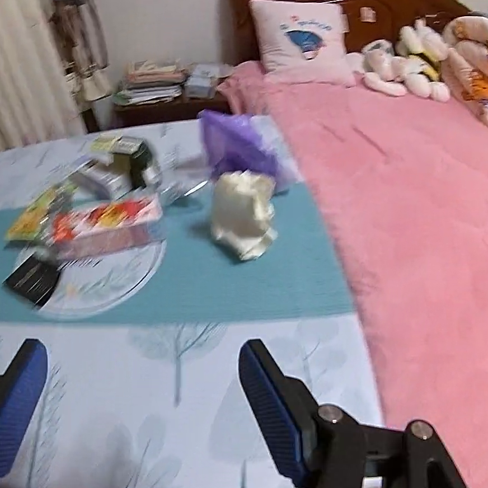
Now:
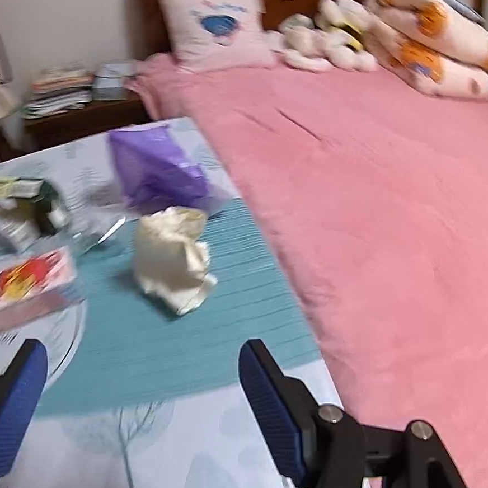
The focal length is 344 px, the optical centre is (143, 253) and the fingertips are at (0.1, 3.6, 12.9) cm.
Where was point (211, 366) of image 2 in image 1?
[264, 302]
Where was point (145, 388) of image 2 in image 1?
[205, 312]
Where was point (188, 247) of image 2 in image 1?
[257, 200]
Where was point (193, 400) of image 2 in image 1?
[245, 326]
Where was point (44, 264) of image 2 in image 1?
[136, 205]
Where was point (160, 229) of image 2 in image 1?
[237, 183]
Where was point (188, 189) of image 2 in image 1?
[262, 164]
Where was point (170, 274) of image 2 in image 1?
[239, 222]
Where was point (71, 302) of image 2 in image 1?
[153, 240]
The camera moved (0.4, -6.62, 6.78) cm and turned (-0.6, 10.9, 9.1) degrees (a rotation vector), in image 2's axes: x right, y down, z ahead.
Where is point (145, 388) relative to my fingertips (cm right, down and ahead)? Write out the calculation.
In image 1: (205, 312)
Lens distortion: too large to triangulate
Depth ~ 28.0 cm
Right of the camera ~ 0.2 cm
Down from the camera ~ 11.6 cm
Offset = (right, down, depth) - fingertips = (0.2, 11.6, 28.0) - (0.1, 3.6, 12.9) = (0.1, 8.0, 15.1) cm
Between the fingers? no
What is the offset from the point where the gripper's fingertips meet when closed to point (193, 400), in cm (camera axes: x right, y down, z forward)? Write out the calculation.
In image 1: (245, 326)
Lens distortion: too large to triangulate
Depth ~ 26.6 cm
Right of the camera ~ 4.2 cm
Down from the camera ~ 12.2 cm
Offset = (right, down, depth) - fingertips = (4.2, 12.2, 26.6) - (0.1, 3.6, 12.9) = (4.1, 8.6, 13.7) cm
Between the fingers? no
